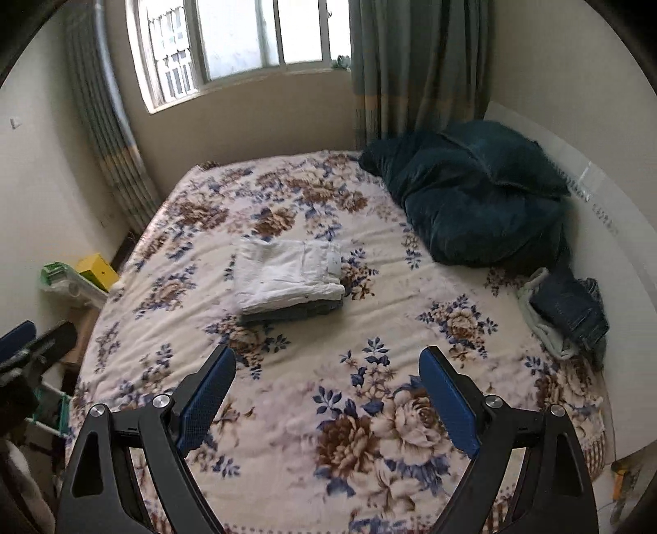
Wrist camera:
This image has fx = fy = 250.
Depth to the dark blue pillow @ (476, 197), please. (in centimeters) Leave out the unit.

61.3

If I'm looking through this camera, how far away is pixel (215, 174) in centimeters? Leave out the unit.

114.9

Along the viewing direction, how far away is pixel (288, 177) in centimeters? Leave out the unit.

103.0

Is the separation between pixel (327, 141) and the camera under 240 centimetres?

yes

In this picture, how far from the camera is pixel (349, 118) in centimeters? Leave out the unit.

123.5

